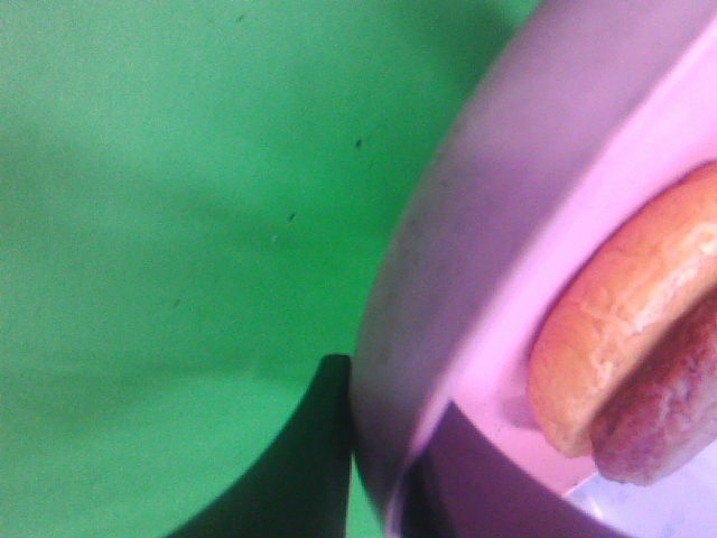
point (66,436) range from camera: 223 mm
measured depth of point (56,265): 194 mm
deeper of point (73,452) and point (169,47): point (73,452)
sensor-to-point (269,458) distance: 79 mm
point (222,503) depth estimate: 67 mm
